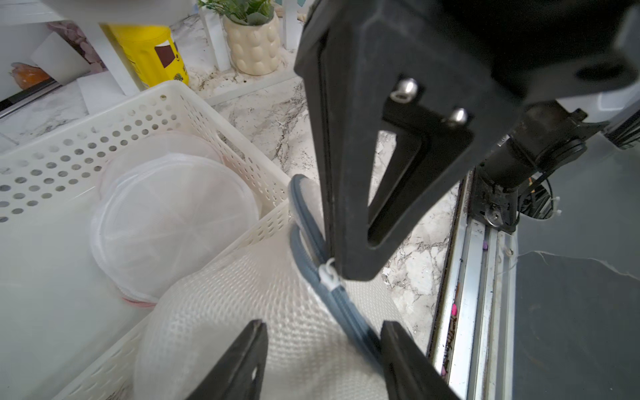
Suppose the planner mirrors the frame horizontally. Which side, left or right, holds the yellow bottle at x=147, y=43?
right
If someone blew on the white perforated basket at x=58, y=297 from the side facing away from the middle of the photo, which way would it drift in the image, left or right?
right
